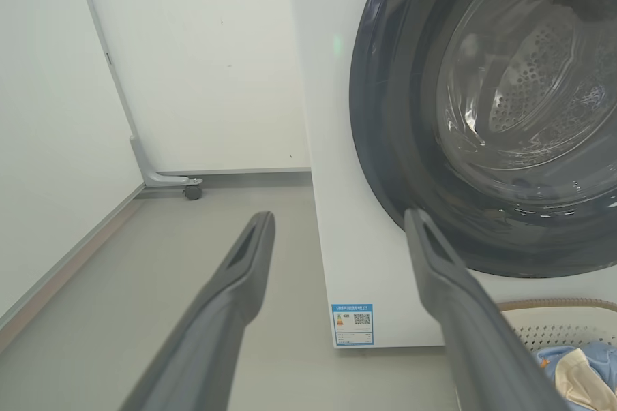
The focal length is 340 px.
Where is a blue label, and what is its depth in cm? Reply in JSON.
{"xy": [352, 325], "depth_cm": 52.8}
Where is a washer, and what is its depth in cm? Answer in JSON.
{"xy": [319, 126], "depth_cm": 36.6}
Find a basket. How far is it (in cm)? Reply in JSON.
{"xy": [577, 332], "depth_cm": 45.5}
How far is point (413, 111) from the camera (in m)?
0.335
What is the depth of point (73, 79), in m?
0.779
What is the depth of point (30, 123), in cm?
70.0
